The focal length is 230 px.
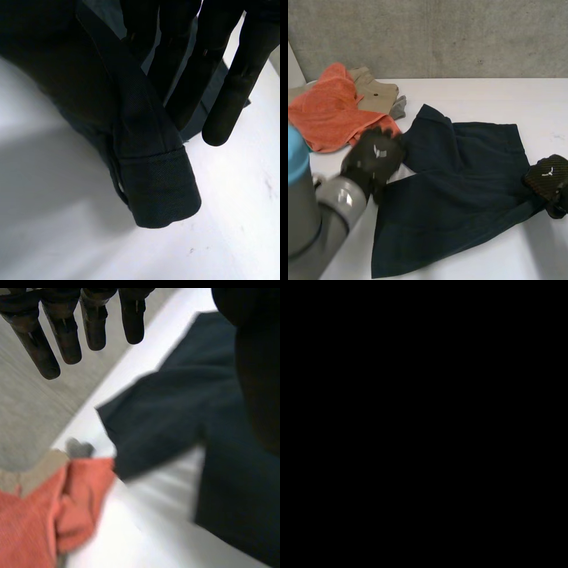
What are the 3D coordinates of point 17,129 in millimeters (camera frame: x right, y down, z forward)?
(-95, -8, 180)

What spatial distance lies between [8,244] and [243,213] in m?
0.271

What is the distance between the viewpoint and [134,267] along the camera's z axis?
0.193m

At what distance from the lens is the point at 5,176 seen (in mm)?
164

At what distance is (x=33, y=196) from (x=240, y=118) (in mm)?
351

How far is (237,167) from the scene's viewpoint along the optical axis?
0.335 meters

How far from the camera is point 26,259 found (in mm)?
153

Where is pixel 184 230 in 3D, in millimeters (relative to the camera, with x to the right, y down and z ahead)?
(46, 94, 237)

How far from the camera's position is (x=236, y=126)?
37.9 centimetres

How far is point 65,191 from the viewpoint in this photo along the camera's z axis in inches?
7.23

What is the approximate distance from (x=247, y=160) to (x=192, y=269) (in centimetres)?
20.4

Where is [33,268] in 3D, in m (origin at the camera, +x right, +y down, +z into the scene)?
(-0.070, 0.086, 0.154)

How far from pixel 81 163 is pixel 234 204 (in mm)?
212

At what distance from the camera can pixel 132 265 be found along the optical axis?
0.192 meters

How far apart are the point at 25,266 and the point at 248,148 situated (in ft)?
1.137

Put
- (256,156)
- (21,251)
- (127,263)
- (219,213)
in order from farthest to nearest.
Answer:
(256,156) → (219,213) → (127,263) → (21,251)

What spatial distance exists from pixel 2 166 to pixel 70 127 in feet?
0.203

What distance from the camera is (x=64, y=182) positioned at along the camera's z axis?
0.608 feet

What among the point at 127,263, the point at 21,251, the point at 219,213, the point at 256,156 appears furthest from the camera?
the point at 256,156

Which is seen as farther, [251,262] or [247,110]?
[247,110]

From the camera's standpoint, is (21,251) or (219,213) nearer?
(21,251)

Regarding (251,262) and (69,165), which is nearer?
(69,165)

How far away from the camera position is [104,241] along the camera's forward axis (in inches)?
7.33
